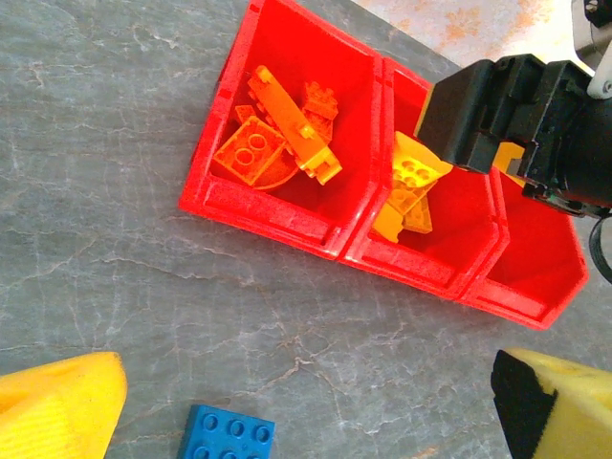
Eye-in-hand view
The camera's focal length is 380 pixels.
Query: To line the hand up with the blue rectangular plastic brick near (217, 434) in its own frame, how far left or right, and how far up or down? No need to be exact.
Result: 5 cm to the left; 12 cm down
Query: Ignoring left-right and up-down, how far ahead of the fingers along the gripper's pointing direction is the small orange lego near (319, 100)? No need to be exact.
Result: Around 28 cm
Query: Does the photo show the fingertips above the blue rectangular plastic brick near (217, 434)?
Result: Yes
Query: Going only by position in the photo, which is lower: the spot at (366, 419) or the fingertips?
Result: The spot at (366, 419)
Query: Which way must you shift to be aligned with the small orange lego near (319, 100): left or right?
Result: Right
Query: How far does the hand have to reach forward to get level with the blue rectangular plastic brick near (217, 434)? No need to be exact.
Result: Around 7 cm
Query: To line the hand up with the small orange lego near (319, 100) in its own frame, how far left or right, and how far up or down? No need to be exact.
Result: 1 cm to the right; 3 cm up
